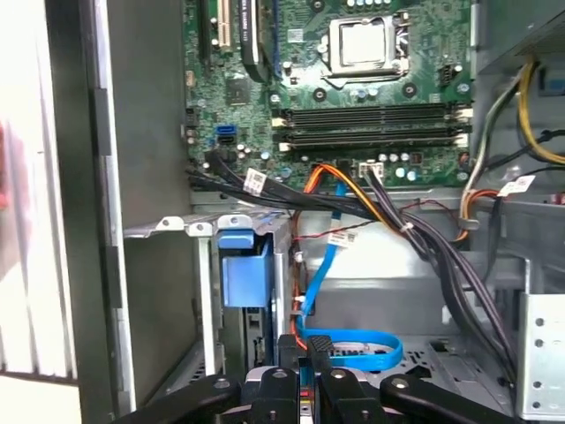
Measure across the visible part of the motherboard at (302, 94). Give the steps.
True span: about 24.5 cm
Endpoints: (186, 94), (471, 94)
Span in the image = 471 - 186 = 285 px
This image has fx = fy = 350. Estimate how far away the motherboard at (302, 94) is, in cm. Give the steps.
Depth = focal length * true span / span in the image = 350 * 24.5 / 285 = 30.1 cm
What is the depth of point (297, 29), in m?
0.301
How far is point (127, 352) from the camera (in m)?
0.179
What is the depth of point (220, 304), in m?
0.187
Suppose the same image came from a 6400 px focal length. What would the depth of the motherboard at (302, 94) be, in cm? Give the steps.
Depth = focal length * true span / span in the image = 6400 * 24.5 / 285 = 550.2 cm
